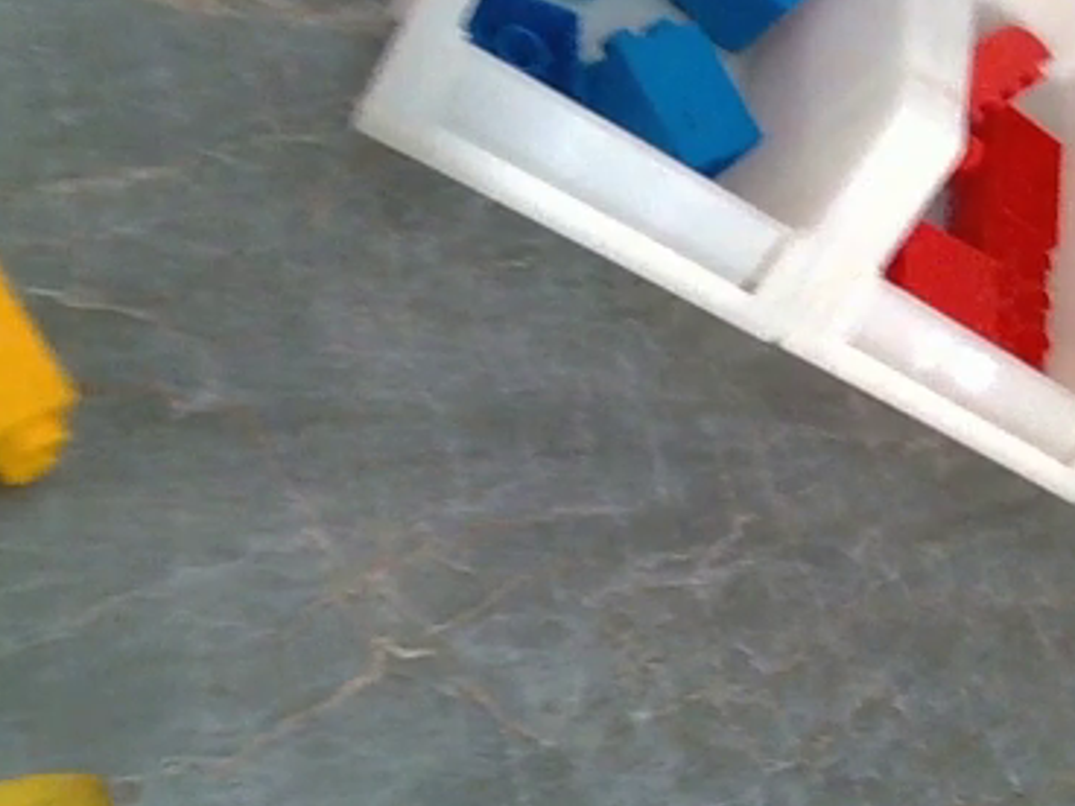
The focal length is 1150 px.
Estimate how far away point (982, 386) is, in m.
0.326
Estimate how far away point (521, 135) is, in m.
0.265
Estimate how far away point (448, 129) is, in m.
0.259
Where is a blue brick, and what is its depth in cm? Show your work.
Location: (658, 80)
Endpoints: (604, 44), (757, 136)
Apparent span = √((757 - 604)² + (136 - 44)²) = 179 px
Actual span ≈ 4.8 cm
Distance from the camera = focal length · actual span / apparent span = 1150 · 4.8 / 179 = 30.8 cm
